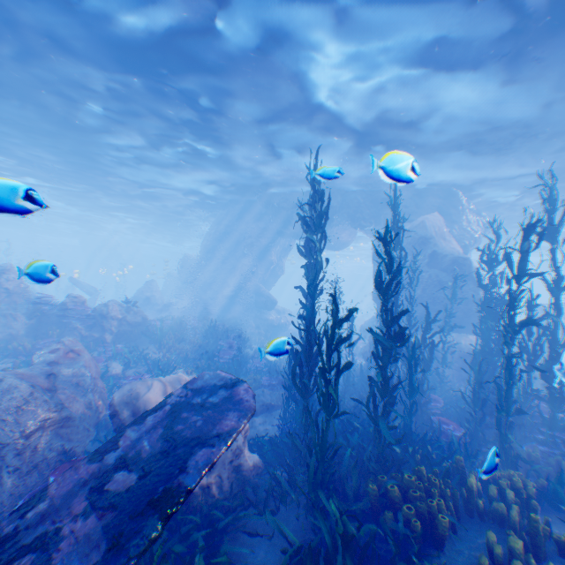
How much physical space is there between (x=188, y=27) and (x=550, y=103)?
1363 centimetres

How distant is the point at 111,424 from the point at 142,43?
13.1 metres

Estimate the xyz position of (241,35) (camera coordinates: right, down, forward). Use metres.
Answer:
(-1.35, -8.13, 9.30)

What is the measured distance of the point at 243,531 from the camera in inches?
197

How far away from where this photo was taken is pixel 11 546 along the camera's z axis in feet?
10.5

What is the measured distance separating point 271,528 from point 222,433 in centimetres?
247

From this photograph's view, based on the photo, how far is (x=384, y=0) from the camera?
7.83 meters

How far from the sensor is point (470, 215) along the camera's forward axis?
1962 cm

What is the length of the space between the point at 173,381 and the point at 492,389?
414 inches

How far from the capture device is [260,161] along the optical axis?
1788 cm

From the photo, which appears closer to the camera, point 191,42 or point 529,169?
point 191,42

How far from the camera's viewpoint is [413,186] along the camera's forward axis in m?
19.4

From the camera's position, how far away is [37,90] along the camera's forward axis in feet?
42.7

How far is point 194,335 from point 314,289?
11832 mm

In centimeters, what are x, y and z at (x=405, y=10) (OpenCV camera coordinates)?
(350, -774, 803)

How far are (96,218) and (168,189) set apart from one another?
20.6 meters

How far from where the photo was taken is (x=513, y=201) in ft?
66.5

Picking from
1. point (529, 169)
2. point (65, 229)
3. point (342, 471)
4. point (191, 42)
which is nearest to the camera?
point (342, 471)

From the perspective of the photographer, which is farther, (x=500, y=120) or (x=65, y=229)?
(x=65, y=229)

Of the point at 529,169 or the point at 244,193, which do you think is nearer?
the point at 529,169

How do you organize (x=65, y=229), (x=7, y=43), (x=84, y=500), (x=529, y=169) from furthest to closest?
(x=65, y=229) > (x=529, y=169) > (x=7, y=43) > (x=84, y=500)

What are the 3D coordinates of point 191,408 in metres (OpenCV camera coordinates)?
(-1.58, 2.17, 4.88)

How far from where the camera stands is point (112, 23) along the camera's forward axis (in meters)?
9.29
